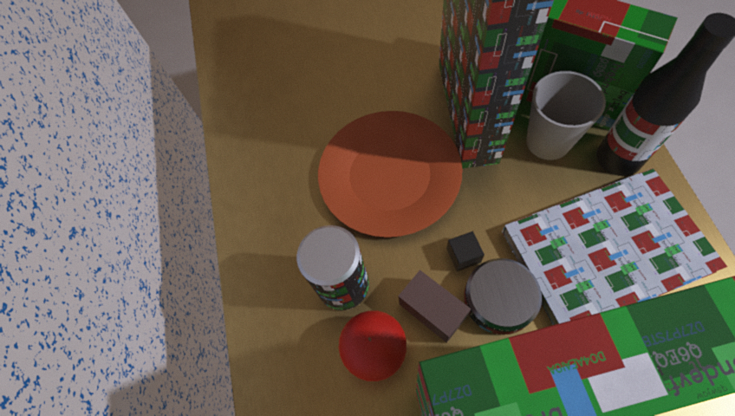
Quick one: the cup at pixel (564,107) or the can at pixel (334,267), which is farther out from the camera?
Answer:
The cup.
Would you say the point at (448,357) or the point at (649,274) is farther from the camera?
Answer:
The point at (649,274).
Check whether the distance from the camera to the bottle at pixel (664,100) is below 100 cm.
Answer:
Yes.
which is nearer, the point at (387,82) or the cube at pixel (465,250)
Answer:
The cube at pixel (465,250).
